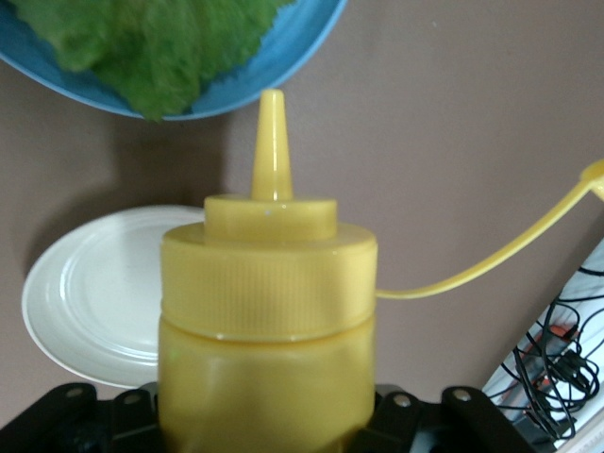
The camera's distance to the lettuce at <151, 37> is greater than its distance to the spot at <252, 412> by 9.0 cm.
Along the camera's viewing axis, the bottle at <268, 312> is 7.6 cm out.
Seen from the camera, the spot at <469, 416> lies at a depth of 9.6 cm.
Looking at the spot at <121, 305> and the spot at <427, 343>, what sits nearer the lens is the spot at <121, 305>.
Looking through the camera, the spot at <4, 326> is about 28.3 cm away.
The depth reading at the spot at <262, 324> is 7.6 cm.
